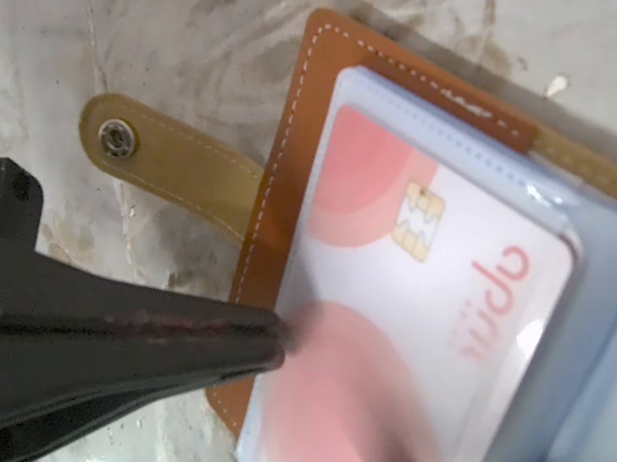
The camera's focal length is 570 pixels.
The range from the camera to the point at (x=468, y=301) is 3.4 in.
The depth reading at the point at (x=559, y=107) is 3.4 in.
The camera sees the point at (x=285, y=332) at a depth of 4.9 in.
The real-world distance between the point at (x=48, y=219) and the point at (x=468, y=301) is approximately 8.9 in.
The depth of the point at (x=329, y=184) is 4.4 in.
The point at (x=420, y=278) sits 3.7 in from the camera.
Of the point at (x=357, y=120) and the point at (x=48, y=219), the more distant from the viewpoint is the point at (x=48, y=219).
